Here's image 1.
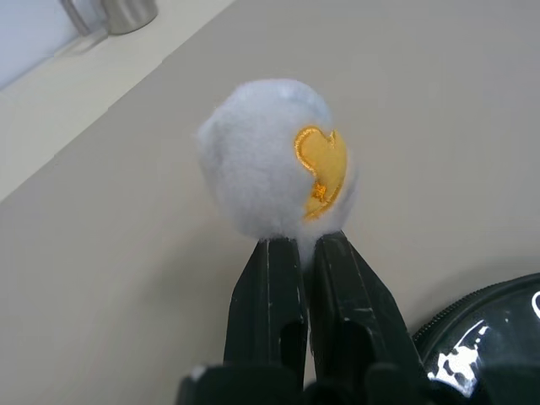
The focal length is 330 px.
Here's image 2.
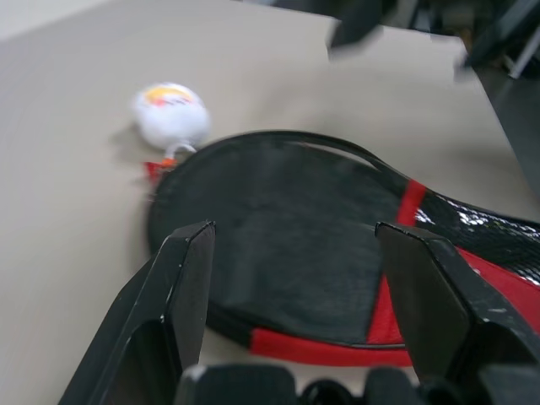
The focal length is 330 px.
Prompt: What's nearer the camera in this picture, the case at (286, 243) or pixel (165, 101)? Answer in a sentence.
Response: The case at (286, 243) is closest.

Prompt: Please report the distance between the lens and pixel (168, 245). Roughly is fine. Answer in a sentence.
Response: It's 3 inches away.

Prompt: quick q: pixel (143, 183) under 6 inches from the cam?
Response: No

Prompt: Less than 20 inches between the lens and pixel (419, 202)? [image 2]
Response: Yes

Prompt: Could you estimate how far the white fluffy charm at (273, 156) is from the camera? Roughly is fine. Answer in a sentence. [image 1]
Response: It's about 3 inches away.

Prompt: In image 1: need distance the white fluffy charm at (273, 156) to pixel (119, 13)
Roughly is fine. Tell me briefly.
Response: Straight line: 20 inches.

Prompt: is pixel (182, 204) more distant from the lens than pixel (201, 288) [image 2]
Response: Yes

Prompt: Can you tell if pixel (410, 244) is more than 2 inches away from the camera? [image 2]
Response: Yes

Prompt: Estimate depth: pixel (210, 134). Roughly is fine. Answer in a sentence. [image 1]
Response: I'd estimate 3 inches.

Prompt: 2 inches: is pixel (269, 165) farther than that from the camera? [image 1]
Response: Yes

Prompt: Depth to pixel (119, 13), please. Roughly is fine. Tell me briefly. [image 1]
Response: Depth: 18 inches.

